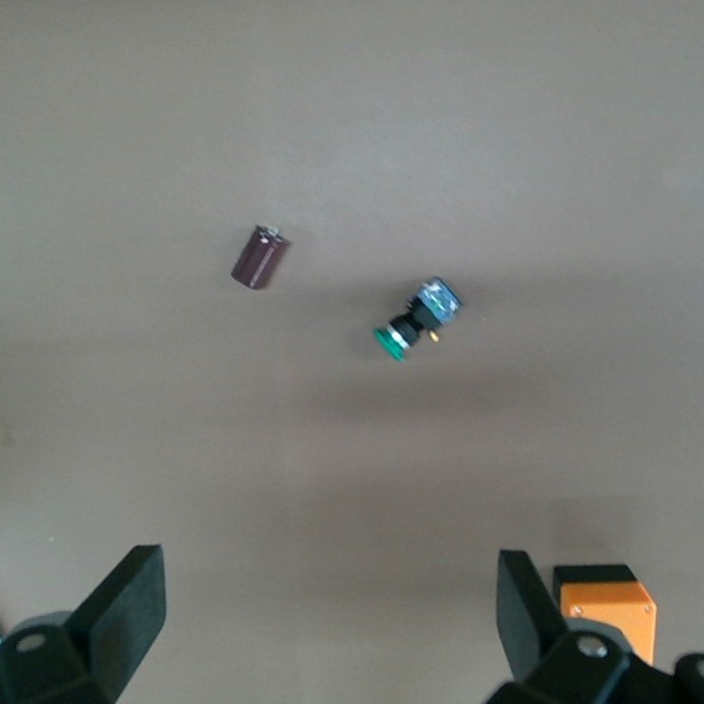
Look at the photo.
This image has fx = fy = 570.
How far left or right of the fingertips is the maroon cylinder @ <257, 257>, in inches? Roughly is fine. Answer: Left: 3 inches.
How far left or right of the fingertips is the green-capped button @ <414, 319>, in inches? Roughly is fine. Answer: Right: 2 inches.
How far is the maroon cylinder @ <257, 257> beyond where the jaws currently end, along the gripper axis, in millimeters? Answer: 349 millimeters.
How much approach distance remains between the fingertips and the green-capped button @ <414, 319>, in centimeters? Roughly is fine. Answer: 35 centimeters.
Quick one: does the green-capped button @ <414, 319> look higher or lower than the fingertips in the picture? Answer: Higher.
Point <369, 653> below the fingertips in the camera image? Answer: Yes.
